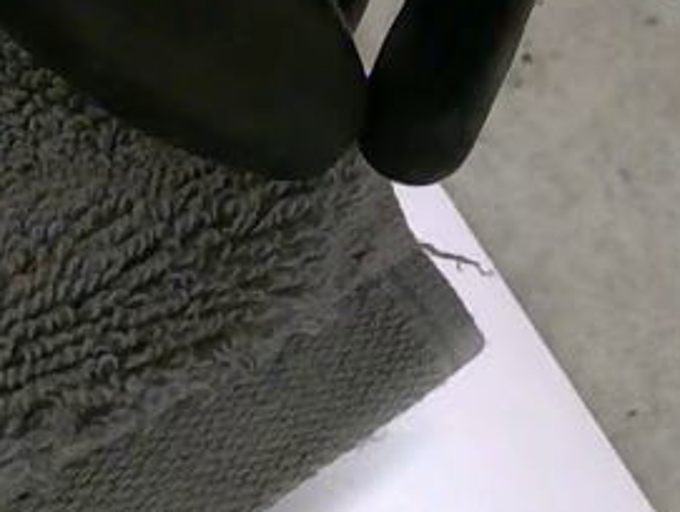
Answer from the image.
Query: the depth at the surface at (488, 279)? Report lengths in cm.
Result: 51.4 cm
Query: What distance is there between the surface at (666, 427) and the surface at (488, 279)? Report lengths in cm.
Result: 11.9 cm
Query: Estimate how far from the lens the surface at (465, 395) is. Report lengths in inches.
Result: 16.5 in
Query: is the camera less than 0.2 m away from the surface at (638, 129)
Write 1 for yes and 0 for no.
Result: 0
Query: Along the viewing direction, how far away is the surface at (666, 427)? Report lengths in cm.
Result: 50.0 cm
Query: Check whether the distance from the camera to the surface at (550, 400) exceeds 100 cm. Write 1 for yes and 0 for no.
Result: 0
